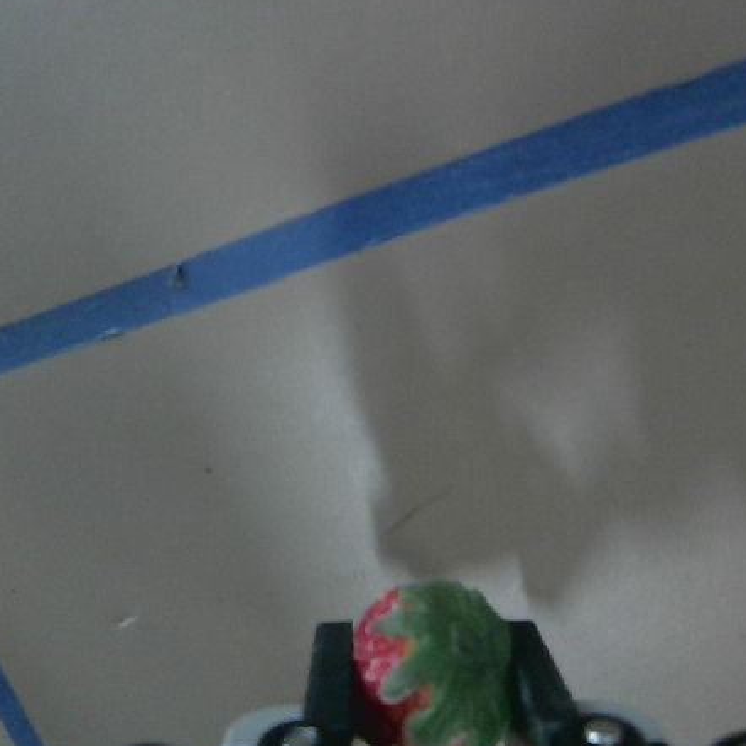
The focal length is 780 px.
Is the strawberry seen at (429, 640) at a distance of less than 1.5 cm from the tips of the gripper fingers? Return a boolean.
False

